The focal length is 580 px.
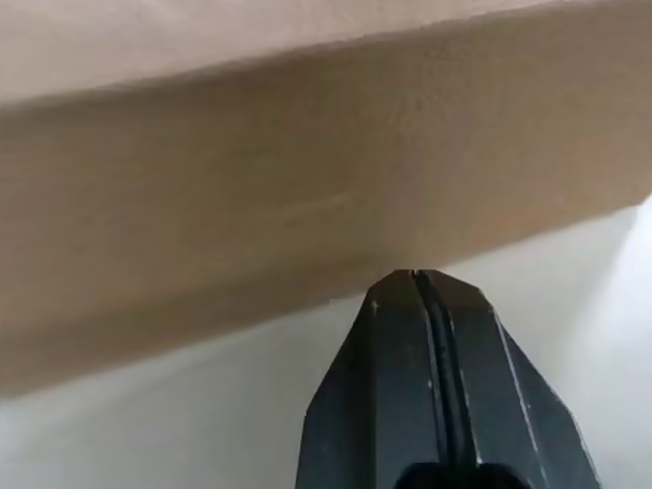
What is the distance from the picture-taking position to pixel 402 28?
0.070 m

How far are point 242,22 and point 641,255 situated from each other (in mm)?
108

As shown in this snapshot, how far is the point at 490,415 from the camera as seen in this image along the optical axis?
59 mm

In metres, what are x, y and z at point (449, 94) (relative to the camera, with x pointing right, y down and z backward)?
(0.017, -0.021, -0.080)

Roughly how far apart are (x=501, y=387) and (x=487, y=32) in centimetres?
4.5

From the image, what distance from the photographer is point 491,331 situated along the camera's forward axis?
70 millimetres

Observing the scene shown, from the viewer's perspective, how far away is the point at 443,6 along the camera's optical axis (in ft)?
0.238

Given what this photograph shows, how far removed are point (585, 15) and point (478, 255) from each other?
0.207 ft

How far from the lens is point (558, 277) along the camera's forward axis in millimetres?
128

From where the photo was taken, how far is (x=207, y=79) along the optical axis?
0.067 meters

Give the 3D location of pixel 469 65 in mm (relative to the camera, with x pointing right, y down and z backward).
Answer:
(19, -24, -76)

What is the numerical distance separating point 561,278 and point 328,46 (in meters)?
0.086

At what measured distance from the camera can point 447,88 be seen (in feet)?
0.257

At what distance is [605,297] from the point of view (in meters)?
0.125

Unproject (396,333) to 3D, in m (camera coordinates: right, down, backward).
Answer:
(0.009, 0.011, -0.070)

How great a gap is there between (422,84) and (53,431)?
92 mm

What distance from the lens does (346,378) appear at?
2.63 inches
